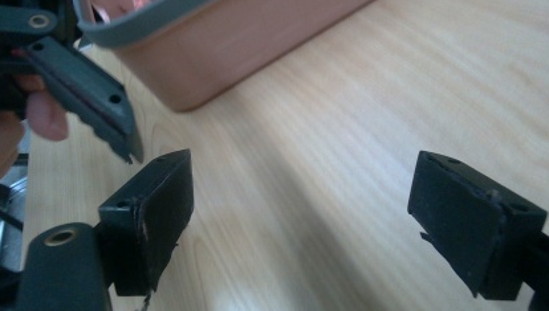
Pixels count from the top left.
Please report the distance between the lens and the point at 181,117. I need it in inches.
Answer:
9.6 inches
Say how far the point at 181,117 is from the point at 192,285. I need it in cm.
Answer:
13.7 centimeters
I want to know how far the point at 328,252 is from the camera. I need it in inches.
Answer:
6.0 inches
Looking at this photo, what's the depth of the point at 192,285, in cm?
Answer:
16.3 centimeters
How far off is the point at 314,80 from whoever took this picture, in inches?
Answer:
8.8 inches
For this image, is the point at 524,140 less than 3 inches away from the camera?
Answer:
no
